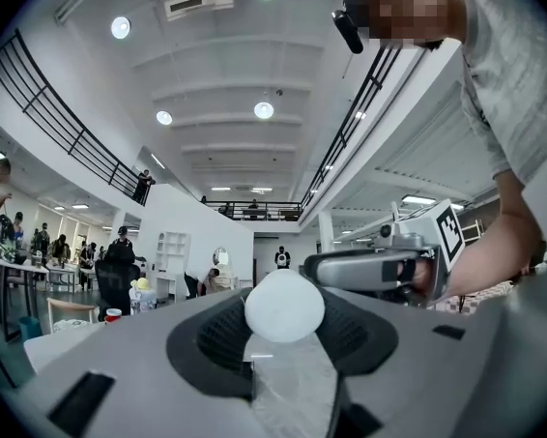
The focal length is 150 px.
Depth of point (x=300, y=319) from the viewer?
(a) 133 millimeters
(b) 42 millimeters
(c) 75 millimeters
(c) 75 millimeters
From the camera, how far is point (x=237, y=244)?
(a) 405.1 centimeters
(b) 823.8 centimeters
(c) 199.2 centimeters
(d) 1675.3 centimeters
(a) 405.1 centimeters
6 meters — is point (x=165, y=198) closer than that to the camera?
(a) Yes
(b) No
(a) Yes
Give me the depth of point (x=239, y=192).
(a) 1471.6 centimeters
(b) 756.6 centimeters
(b) 756.6 centimeters
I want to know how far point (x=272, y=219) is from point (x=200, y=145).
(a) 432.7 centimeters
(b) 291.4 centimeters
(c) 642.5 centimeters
(a) 432.7 centimeters
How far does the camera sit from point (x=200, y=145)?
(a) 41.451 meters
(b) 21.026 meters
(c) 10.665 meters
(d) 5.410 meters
(d) 5.410 meters
